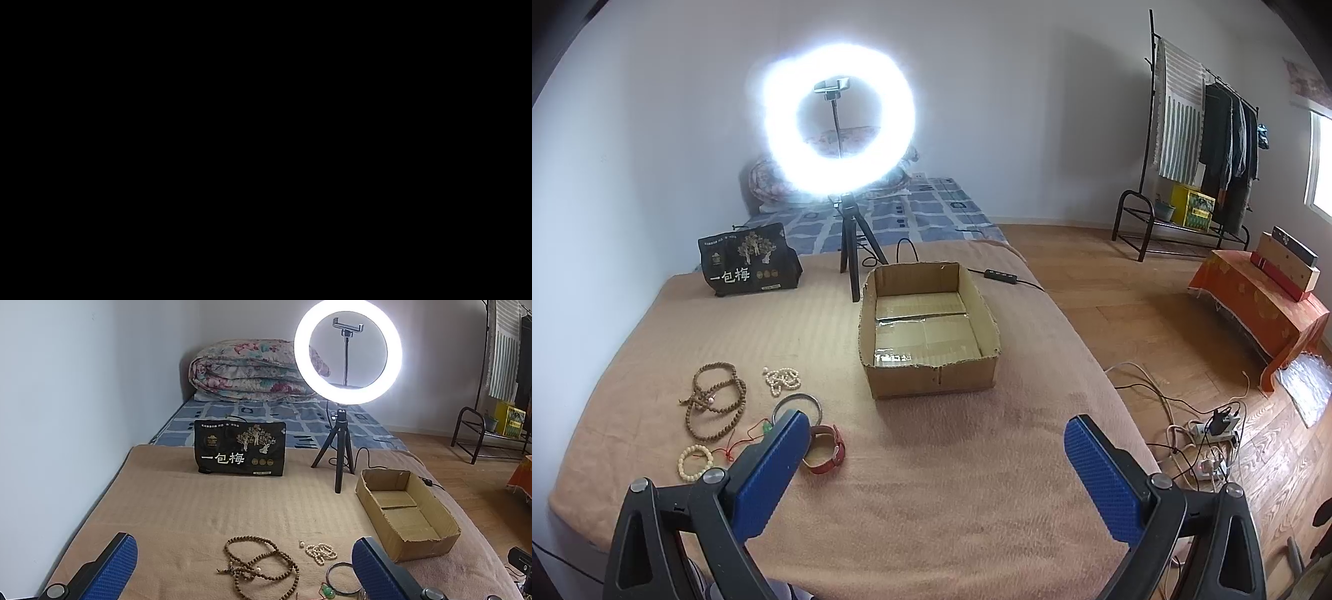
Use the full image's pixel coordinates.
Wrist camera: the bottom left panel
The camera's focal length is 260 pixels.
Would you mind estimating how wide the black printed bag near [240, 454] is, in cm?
14.6 cm
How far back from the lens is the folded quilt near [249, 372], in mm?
1298 mm
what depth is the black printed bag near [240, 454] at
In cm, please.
67.4 cm
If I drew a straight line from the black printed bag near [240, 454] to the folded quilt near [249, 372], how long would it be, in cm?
77.1 cm
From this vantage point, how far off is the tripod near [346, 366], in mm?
545 mm
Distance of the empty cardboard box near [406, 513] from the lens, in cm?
52.4 cm
